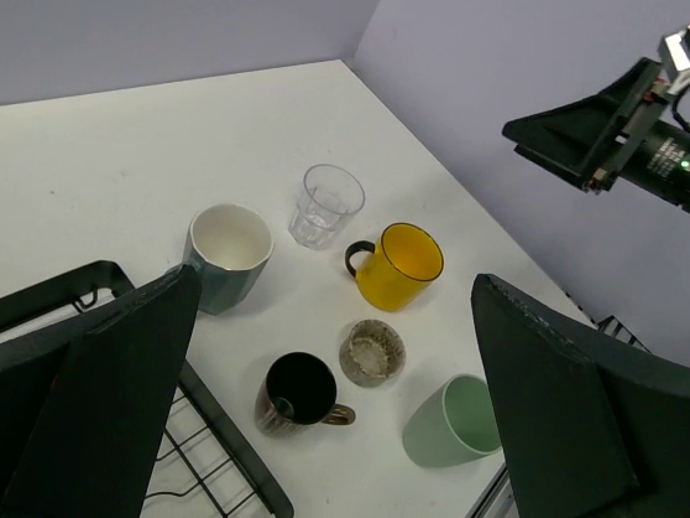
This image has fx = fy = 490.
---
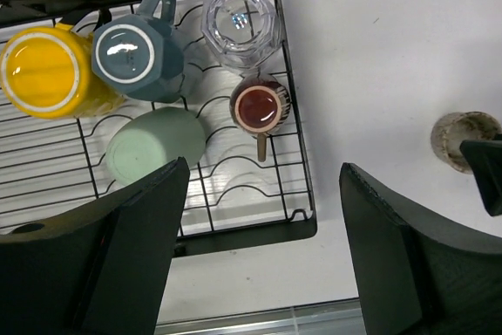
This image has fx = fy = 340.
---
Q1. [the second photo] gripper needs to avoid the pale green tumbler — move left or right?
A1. right

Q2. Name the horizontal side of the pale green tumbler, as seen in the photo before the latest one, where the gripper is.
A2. left

